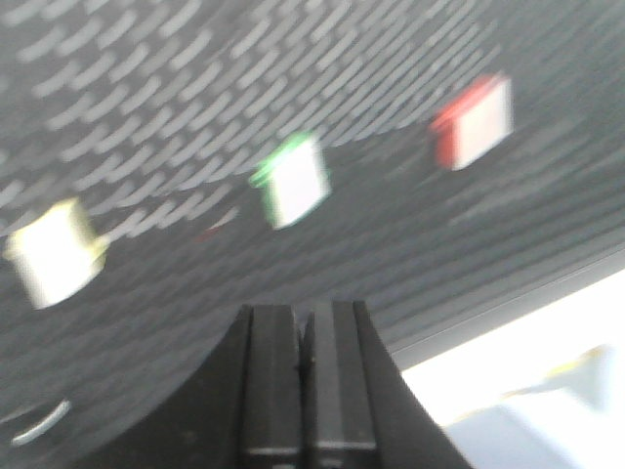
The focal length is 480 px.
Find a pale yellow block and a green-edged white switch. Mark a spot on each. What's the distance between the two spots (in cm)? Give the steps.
Pale yellow block: at (54, 251), depth ≈ 24.0 cm
Green-edged white switch: at (292, 182), depth ≈ 28.3 cm
Gap in the image plane ≈ 12.3 cm
Depth gap = 28.3 - 24.0 = 4.3 cm
Distance = sqrt(gap in the image plane^2 + depth gap^2) = sqrt(12.3^2 + 4.3^2) = 13.0 cm
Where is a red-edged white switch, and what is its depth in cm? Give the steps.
Pixel: (475, 122)
Opposite edges: (435, 155), (512, 90)
Size in pixels = sqrt((512 - 435)^2 + (155 - 90)^2) = 101 px
True size ≈ 6.8 cm
Depth = focal length * true size / size in pixels = 480 * 6.8 / 101 = 32.3 cm
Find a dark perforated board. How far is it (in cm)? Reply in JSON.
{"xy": [175, 118], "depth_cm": 24.8}
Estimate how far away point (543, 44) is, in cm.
32.4
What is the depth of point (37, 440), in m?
0.271
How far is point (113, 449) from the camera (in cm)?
6.5
